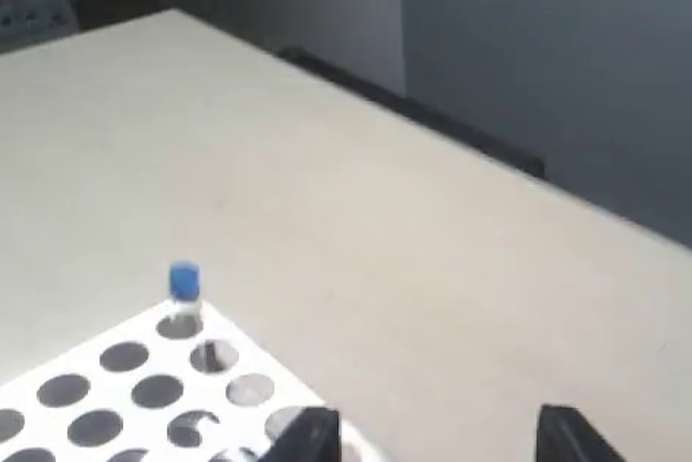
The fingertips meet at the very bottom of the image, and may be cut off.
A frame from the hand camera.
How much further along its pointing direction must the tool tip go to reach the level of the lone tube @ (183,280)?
17.3 cm
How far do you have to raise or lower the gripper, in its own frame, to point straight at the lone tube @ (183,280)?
down 3.6 cm
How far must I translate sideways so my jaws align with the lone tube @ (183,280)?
left 10.3 cm
